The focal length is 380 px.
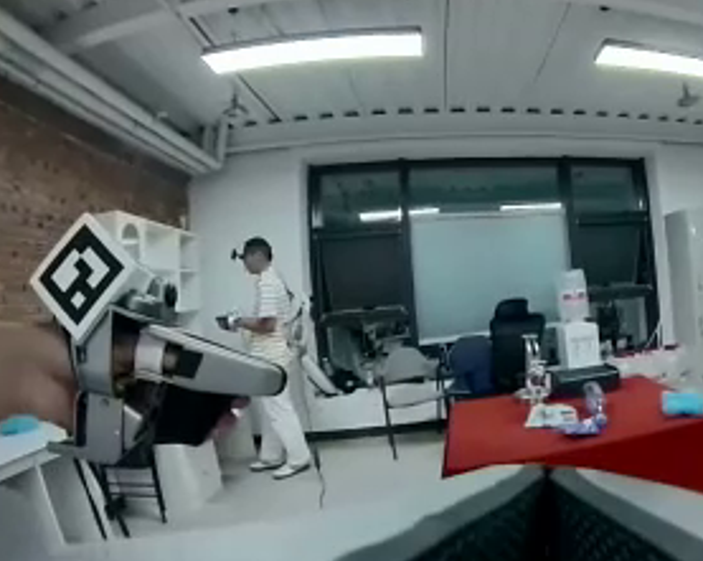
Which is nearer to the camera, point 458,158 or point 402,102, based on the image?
point 402,102

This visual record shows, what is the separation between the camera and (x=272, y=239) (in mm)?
3785

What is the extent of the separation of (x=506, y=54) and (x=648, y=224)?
93.13 inches

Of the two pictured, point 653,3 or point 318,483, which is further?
point 318,483

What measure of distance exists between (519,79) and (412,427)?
125.41 inches

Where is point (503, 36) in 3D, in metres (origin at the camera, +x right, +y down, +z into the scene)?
(0.858, -1.650, 2.192)

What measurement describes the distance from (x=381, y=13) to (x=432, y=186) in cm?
191.0

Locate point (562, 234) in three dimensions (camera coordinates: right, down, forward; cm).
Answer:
(205.8, -48.5, 345.1)

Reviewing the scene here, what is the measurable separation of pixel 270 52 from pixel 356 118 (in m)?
1.661

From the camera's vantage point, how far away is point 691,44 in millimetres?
1677

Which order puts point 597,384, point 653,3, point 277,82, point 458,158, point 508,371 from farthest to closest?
point 458,158
point 277,82
point 508,371
point 653,3
point 597,384

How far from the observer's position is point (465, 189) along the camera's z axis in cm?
373.5

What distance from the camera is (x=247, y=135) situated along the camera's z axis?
3.870 metres

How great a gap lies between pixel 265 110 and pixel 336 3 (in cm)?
153.9

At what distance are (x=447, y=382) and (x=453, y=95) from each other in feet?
8.176

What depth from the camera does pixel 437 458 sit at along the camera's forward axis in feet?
9.231

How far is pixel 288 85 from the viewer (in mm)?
3080

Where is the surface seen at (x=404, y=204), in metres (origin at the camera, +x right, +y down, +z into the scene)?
(0.494, -0.752, 3.842)

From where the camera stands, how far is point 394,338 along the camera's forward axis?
3.795 meters

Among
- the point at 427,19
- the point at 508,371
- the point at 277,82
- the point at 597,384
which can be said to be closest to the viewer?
the point at 597,384

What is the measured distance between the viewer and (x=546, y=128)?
3.155 metres

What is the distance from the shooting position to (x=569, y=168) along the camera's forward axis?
3.431 metres
